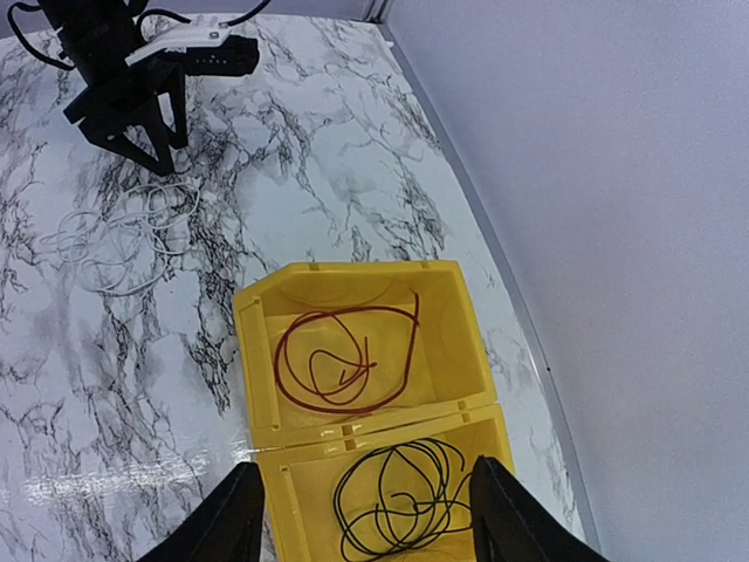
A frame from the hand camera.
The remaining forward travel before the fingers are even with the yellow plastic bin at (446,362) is 21 centimetres.
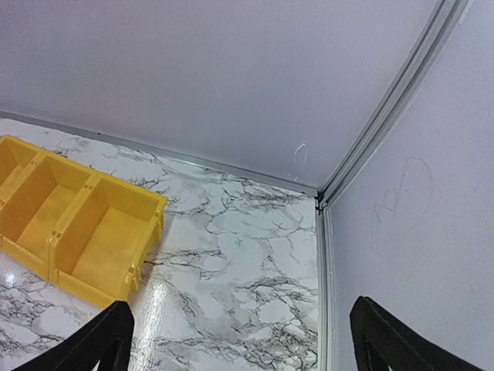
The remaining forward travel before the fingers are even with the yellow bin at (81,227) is 22 centimetres.
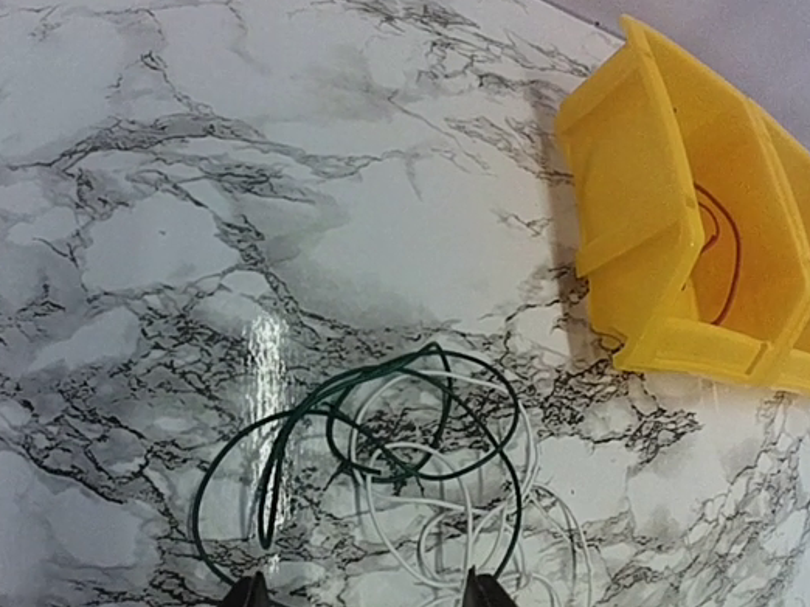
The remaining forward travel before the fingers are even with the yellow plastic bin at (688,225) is 12 centimetres.
